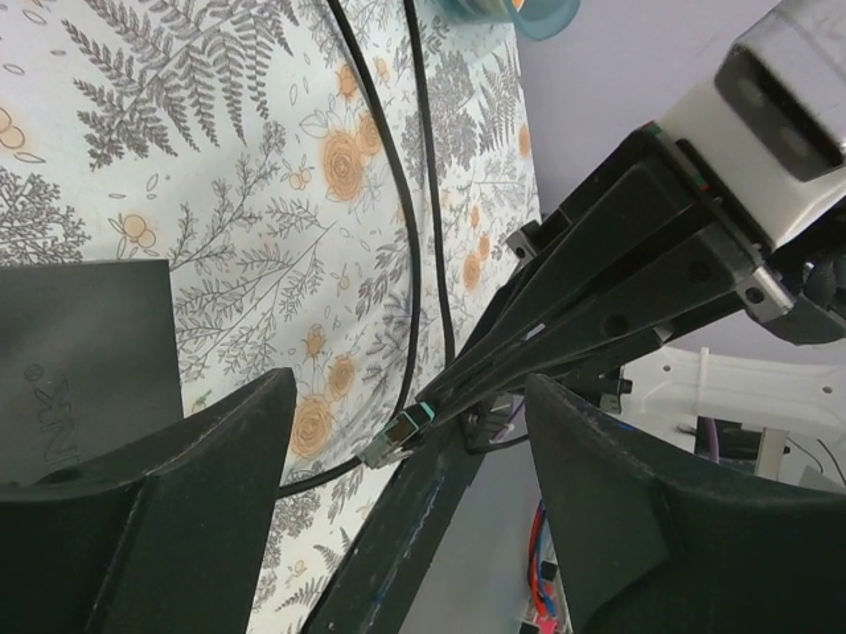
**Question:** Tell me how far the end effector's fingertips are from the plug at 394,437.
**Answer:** It's 3.4 centimeters.

